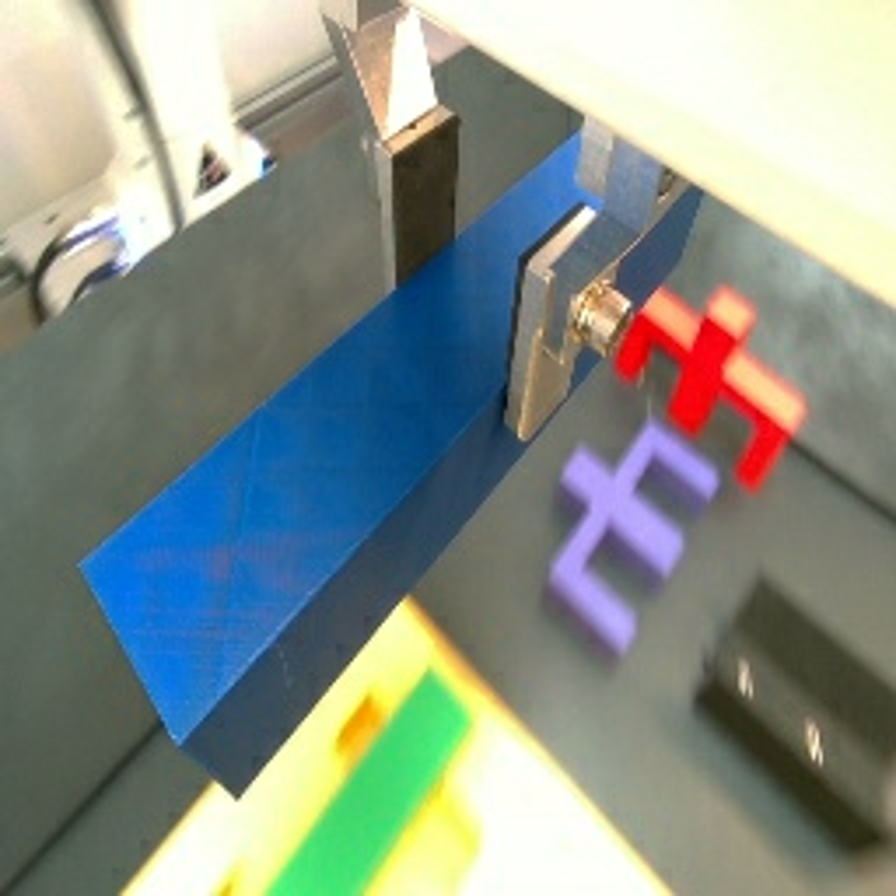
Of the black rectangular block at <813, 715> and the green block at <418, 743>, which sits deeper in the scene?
The black rectangular block.

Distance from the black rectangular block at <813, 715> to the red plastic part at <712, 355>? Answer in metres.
0.219 m.

